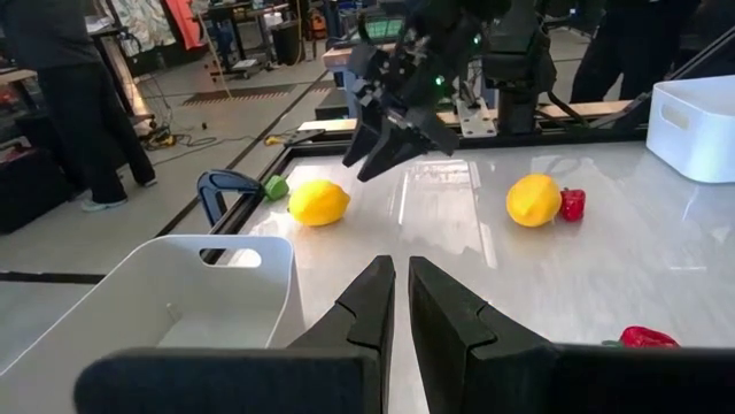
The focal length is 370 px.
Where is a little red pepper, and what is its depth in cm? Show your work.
Position in the image: (572, 196)
Edges: (571, 221), (573, 190)
Size in the image = √((573 − 571)² + (221 − 190)²) = 31 px
Real size ≈ 3.3 cm
Distance = focal length × real size ÷ size in the image = 370 × 3.3 ÷ 31 = 39.4 cm
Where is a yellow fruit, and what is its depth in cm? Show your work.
Position in the image: (534, 196)
Edges: (507, 200), (561, 200)
Size in the image = 561 − 507 = 54 px
Real size ≈ 5.2 cm
Distance = focal length × real size ÷ size in the image = 370 × 5.2 ÷ 54 = 35.6 cm
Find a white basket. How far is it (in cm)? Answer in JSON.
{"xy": [690, 139], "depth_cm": 41.2}
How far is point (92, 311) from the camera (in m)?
0.260
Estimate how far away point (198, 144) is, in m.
3.276
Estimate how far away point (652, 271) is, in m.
0.317
